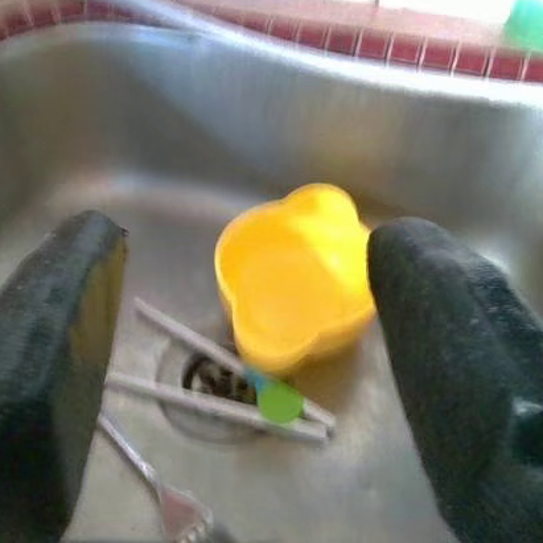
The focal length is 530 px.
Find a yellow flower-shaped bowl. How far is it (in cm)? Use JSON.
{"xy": [297, 271], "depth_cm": 31.9}
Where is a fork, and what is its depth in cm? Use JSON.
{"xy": [163, 490], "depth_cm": 28.6}
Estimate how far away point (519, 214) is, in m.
0.32
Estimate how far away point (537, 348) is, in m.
0.06
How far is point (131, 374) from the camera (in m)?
0.33
